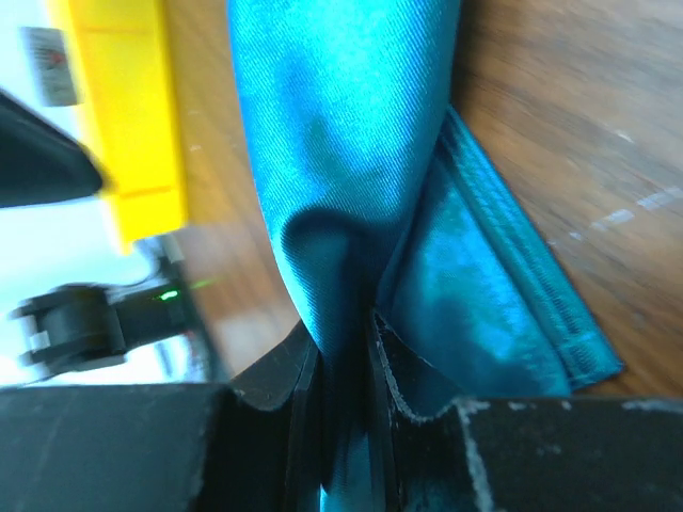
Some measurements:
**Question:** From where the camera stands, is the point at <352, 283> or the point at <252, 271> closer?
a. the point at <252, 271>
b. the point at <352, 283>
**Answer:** b.

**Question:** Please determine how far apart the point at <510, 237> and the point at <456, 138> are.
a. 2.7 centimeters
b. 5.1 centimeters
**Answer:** a.

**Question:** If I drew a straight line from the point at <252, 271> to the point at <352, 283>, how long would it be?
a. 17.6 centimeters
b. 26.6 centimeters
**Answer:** a.

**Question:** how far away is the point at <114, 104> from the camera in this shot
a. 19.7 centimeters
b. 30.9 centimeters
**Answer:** b.

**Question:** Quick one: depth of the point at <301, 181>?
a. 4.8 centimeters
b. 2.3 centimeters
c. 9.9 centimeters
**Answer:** c.

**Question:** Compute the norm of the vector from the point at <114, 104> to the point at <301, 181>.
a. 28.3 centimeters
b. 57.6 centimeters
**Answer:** a.

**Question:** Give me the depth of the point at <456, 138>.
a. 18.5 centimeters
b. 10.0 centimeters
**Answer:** b.

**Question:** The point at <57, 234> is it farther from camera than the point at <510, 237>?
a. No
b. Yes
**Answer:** b.

